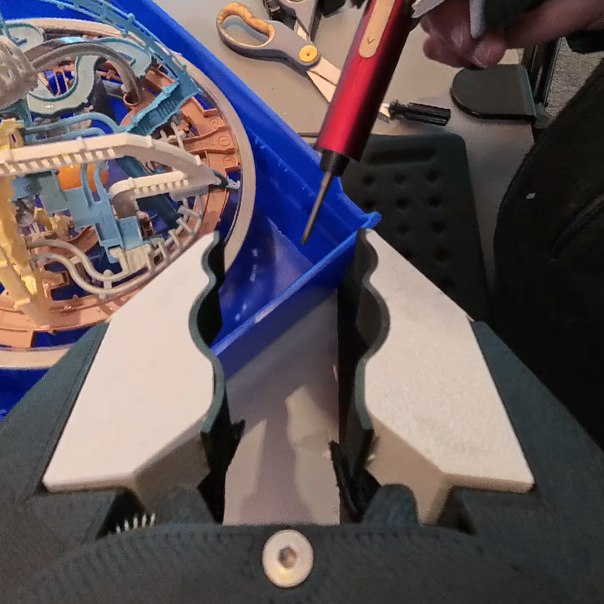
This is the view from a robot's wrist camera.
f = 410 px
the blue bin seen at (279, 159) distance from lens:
10 inches
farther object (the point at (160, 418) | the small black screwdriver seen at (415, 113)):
The small black screwdriver seen at (415, 113)
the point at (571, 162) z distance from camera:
7 inches
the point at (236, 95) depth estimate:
10 inches
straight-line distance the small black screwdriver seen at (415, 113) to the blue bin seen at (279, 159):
6 inches
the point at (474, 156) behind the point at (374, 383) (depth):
10 inches
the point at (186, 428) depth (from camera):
3 inches
